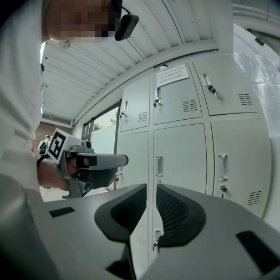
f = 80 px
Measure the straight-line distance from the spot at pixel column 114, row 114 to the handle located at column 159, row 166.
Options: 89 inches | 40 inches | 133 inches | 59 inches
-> 89 inches
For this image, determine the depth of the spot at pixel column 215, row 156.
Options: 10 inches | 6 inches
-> 10 inches
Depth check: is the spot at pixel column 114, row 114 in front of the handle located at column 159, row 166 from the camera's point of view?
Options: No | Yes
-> No
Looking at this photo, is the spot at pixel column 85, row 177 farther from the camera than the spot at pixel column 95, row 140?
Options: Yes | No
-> No
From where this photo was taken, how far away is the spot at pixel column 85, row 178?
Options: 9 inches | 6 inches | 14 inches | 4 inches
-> 6 inches
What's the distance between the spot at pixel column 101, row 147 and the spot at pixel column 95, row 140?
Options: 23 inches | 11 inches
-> 23 inches
